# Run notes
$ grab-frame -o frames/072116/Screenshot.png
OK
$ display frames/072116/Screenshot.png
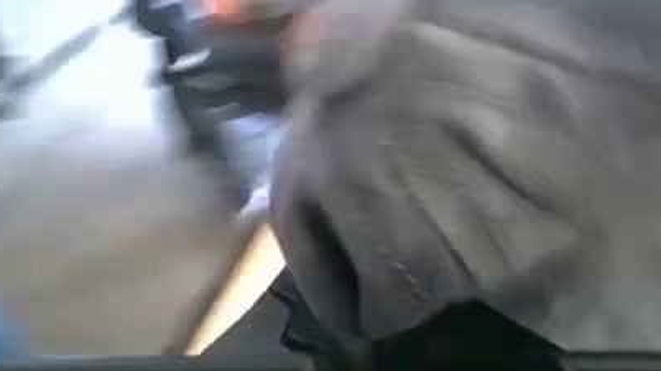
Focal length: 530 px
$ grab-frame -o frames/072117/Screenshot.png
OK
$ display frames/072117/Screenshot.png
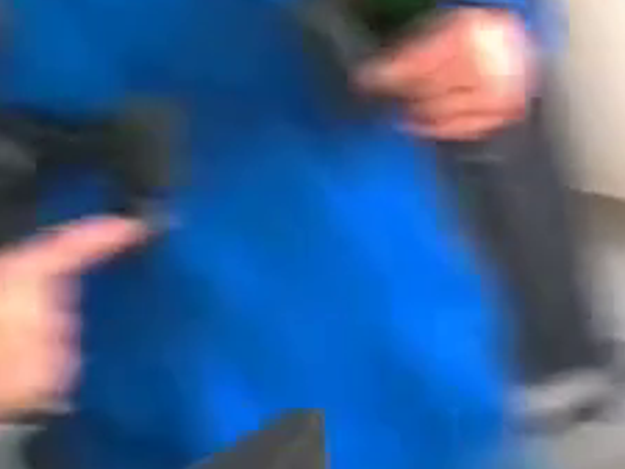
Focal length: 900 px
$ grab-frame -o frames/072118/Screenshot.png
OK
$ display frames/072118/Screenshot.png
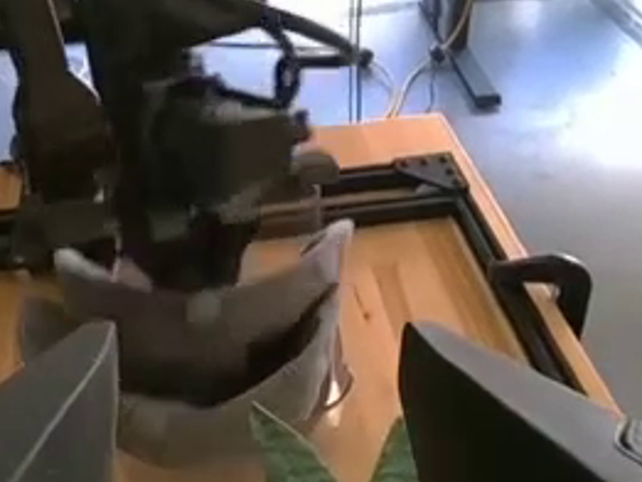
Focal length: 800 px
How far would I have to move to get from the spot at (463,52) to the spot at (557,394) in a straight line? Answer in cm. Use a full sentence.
Taking depth into account, the spot at (463,52) and the spot at (557,394) are 301.4 centimetres apart.

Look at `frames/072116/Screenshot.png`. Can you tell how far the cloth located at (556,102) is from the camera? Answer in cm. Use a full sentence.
From where the picture was taken, the cloth located at (556,102) is about 7.7 centimetres away.

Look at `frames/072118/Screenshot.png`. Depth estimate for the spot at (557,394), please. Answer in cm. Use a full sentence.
The distance from the camera to the spot at (557,394) is 8.7 centimetres.

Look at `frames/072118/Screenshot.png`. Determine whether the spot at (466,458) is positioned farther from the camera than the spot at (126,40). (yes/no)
No.

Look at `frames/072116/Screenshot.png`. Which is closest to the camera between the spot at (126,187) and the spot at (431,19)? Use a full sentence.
In the comparison between the spot at (126,187) and the spot at (431,19), the closer to the camera is the spot at (431,19).

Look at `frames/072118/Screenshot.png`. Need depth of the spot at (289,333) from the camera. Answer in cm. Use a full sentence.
The estimated depth of the spot at (289,333) from the camera is 43.6 centimetres.

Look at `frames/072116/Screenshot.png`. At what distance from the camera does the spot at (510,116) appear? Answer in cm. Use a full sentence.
The spot at (510,116) sits 7.7 centimetres from the camera.

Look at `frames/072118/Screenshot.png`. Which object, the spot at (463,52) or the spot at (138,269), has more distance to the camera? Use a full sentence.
Between the spot at (463,52) and the spot at (138,269), the one lying at greater depth is the spot at (463,52).

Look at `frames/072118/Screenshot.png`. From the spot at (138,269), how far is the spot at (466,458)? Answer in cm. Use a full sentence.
The distance separating the spot at (138,269) and the spot at (466,458) is roughly 33.4 centimetres.

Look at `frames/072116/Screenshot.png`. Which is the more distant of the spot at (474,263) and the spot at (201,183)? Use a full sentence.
Comparing how far the spot at (474,263) and the spot at (201,183) are from the camera, the farther is the spot at (201,183).

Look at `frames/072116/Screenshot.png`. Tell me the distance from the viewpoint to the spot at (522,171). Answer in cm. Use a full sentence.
The spot at (522,171) appears at a camera distance of 7.6 centimetres.

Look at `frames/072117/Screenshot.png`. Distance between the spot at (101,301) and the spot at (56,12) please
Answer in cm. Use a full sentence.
The distance from the spot at (101,301) to the spot at (56,12) is 21.9 centimetres.

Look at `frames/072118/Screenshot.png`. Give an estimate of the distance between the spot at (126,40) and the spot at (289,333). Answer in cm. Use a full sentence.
Going straight from the spot at (126,40) to the spot at (289,333) covers 17.9 centimetres.

